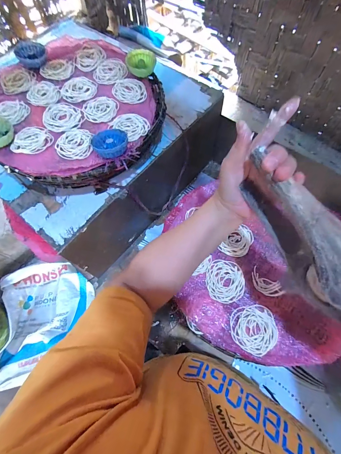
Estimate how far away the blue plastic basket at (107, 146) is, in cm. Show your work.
Opposite edges: (91, 143), (128, 143)
Actual size ~ 6.2 cm
Size in the image = 128 - 91 = 37 px
Focal length ~ 230 px
Distance from the camera = focal length * actual size / size in the image = 230 * 6.2 / 37 = 38.5 cm
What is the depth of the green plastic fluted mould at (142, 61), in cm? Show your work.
Opposite edges: (125, 63), (156, 63)
Actual size ~ 6.5 cm
Size in the image = 156 - 125 = 31 px
Distance from the camera = focal length * actual size / size in the image = 230 * 6.5 / 31 = 48.2 cm
